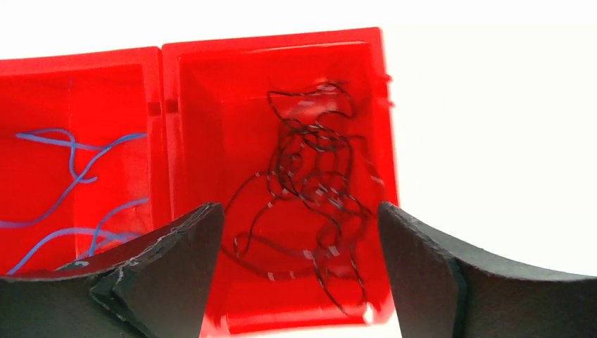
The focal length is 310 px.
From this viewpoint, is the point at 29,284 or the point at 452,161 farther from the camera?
the point at 452,161

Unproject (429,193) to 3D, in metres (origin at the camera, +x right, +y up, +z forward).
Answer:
(0.098, -0.017, 0.236)

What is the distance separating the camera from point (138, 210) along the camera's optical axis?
23.3 centimetres

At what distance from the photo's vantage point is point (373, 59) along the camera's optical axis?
162mm

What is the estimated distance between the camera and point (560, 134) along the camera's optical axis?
23.7 centimetres

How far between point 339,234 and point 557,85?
0.21 meters

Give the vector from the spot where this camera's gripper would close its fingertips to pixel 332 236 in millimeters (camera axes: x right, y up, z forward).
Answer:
(24, -29, 78)

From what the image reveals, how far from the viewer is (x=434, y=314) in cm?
9.1

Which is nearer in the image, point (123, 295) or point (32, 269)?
point (123, 295)

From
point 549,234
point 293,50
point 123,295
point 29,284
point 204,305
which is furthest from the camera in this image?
point 549,234

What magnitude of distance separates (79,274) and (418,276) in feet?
0.31

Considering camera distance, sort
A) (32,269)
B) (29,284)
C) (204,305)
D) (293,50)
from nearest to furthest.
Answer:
(29,284) < (204,305) < (293,50) < (32,269)

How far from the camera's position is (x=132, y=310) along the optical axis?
0.07 meters

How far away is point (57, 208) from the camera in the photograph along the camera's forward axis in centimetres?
21.7

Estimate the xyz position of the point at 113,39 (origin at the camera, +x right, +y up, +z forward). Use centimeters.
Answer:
(-15.4, 10.8, 24.6)

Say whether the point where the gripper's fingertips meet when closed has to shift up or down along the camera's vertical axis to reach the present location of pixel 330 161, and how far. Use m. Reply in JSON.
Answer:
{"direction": "up", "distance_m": 0.027}

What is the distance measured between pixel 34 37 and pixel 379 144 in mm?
290

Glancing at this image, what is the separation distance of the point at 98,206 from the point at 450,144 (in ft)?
0.91

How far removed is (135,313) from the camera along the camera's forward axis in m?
0.08

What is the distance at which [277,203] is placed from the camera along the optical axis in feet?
0.76

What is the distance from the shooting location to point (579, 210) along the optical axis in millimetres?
234

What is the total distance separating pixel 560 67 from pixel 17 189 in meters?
0.40

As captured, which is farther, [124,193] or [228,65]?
[124,193]

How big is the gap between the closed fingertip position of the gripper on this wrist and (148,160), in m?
0.09

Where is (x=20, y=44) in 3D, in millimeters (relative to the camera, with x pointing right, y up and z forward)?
(-231, 105, 247)

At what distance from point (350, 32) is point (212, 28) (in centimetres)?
13.5

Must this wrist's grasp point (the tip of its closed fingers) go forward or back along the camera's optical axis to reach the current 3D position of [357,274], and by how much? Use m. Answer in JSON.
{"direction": "forward", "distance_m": 0.054}
